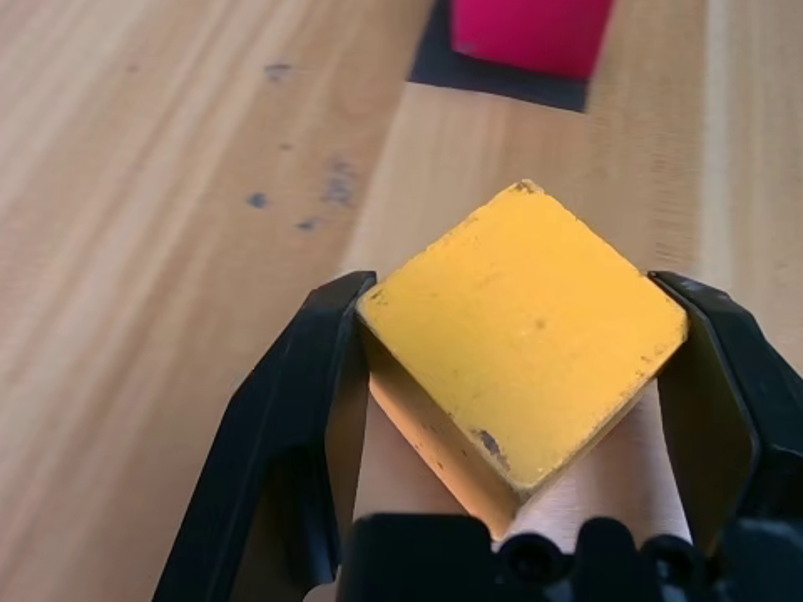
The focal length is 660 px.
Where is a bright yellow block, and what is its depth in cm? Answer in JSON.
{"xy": [519, 338], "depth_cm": 9.4}
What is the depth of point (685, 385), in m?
0.10
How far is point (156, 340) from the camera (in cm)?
13.5
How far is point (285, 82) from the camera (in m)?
0.17
